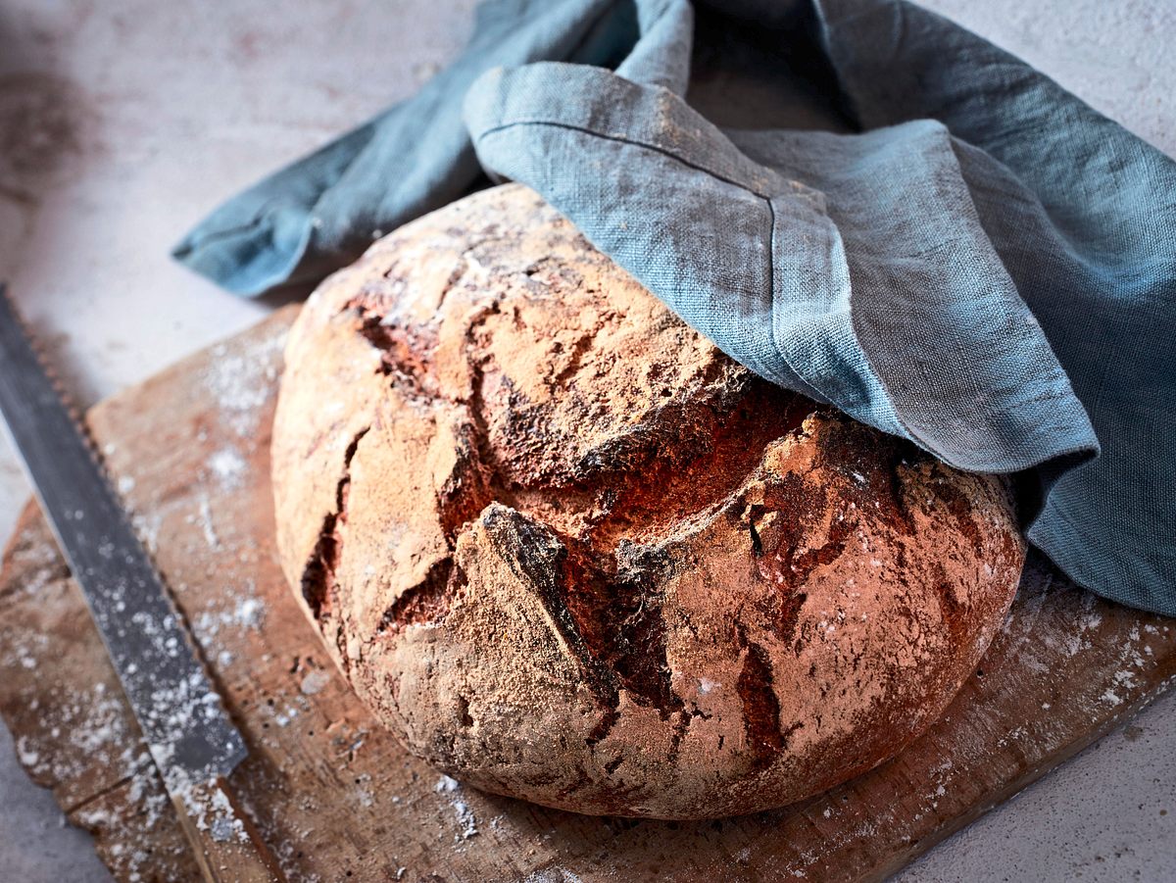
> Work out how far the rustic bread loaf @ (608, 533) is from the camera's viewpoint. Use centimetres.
45.8 cm
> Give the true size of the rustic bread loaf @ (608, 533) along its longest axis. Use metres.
0.230 m
